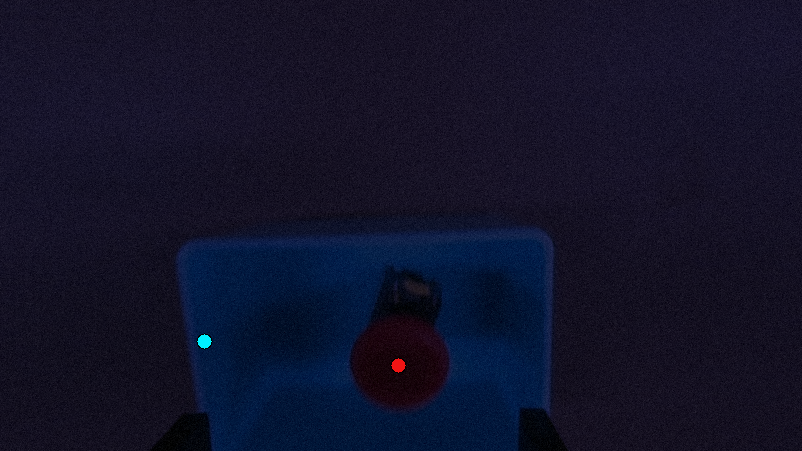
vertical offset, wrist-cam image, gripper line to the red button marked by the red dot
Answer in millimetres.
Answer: up: 5
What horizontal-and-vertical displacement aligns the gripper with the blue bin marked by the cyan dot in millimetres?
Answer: left: 72; up: 9
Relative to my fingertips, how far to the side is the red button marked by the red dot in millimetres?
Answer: right: 9
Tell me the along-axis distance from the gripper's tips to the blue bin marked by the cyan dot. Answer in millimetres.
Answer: 54
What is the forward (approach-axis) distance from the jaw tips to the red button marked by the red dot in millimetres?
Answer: 38
